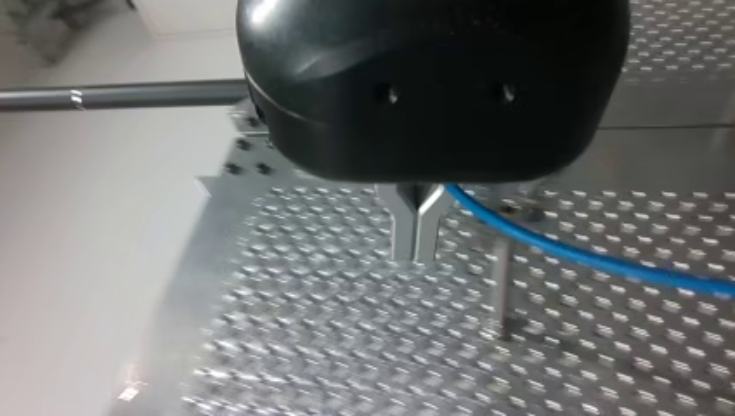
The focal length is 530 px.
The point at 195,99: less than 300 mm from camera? No.
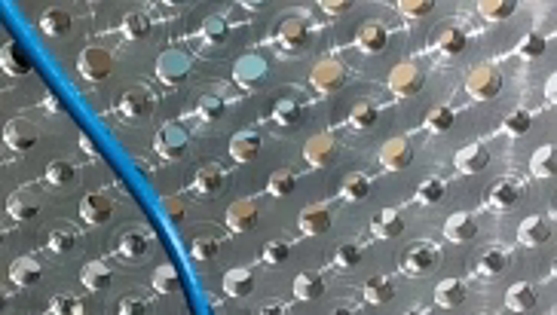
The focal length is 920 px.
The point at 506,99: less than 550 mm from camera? Yes.
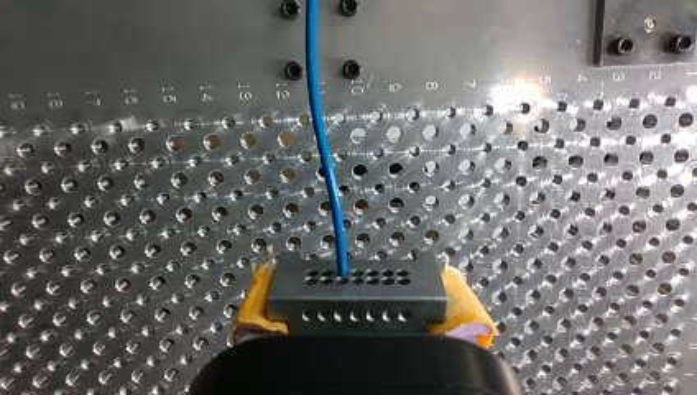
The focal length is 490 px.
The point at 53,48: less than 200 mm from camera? No.
